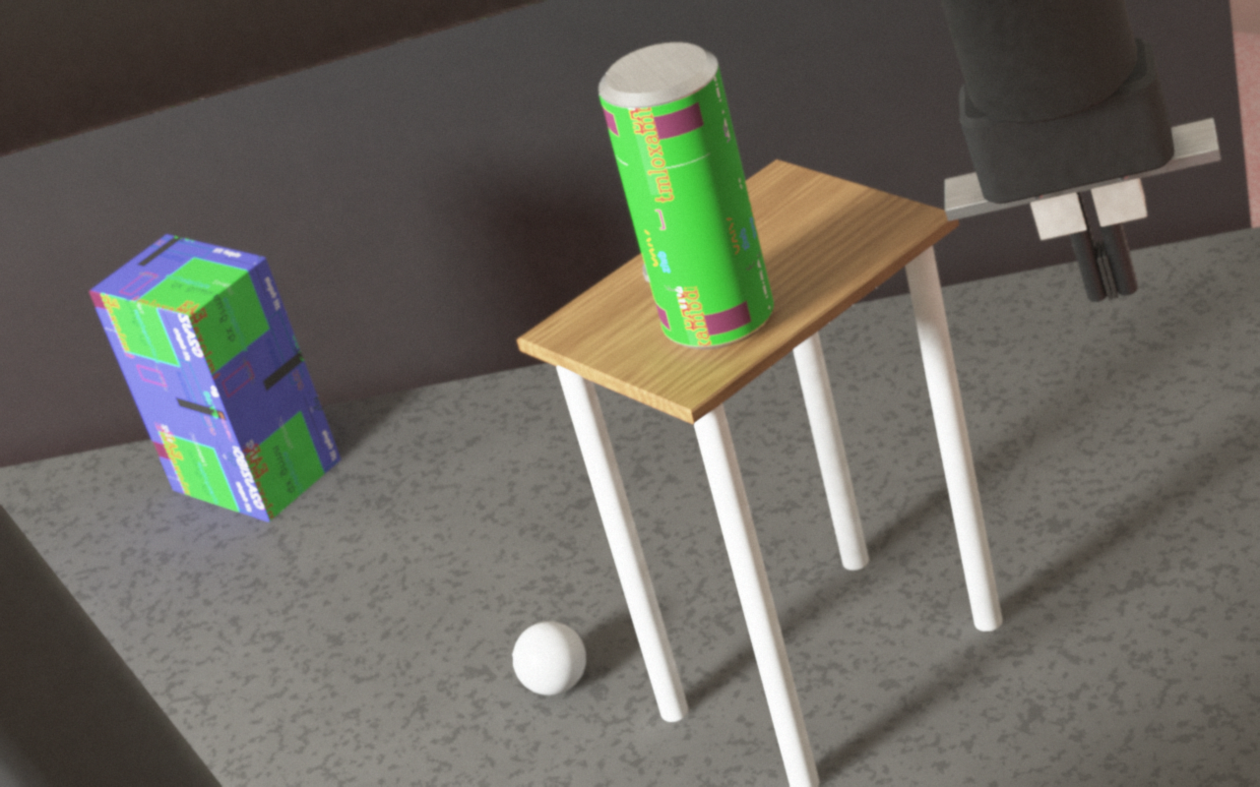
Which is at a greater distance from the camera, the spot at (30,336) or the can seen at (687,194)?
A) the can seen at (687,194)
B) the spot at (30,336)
B
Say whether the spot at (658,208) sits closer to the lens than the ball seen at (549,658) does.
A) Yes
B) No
A
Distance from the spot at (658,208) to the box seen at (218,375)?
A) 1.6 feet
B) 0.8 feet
A
